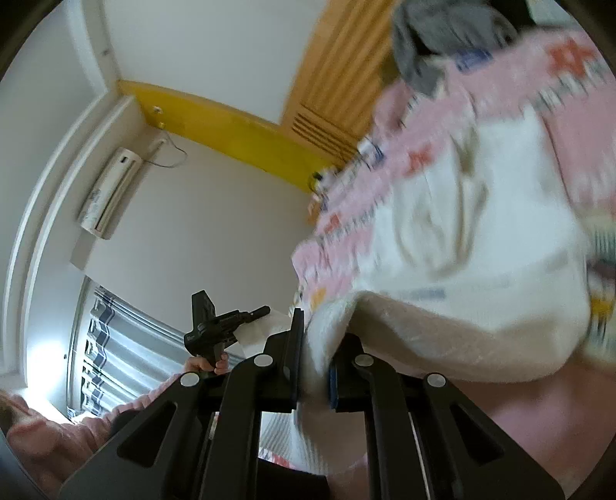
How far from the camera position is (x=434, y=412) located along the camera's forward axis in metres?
0.051

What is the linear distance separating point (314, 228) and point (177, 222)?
1.175 m

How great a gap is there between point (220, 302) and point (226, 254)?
378mm

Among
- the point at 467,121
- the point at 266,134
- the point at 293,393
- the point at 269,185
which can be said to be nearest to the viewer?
the point at 293,393

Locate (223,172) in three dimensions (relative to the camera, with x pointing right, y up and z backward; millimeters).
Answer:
(-758, 728, -1899)

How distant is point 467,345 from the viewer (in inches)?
3.96

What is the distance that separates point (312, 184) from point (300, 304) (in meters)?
0.902

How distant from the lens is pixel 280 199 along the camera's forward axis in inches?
79.44

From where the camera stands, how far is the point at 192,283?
167.3 cm

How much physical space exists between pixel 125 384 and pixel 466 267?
278.0cm

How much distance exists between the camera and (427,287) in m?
0.339

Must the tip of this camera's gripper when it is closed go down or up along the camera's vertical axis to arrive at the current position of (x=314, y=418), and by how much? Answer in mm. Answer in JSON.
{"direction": "down", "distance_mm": 31}

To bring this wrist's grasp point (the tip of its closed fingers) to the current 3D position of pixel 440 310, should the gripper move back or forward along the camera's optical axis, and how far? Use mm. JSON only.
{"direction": "forward", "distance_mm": 162}

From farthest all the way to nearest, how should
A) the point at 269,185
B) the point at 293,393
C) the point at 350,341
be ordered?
1. the point at 269,185
2. the point at 350,341
3. the point at 293,393

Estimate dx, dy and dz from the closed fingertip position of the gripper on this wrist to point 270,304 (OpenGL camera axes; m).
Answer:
(-0.310, -0.359, -1.719)

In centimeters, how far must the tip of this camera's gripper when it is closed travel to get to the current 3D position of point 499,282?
23.9

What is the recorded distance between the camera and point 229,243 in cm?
182.2

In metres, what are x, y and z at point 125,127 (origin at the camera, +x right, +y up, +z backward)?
(-1.702, 1.183, -1.436)

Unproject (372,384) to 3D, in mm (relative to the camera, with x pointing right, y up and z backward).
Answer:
(20, -41, -65)

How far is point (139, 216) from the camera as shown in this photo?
160.4cm

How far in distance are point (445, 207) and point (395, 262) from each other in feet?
0.502

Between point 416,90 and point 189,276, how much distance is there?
1.824 meters

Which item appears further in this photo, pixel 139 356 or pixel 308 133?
pixel 139 356

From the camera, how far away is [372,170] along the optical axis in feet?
2.833

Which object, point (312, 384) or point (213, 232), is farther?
point (213, 232)

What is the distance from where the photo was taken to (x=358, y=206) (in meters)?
0.845
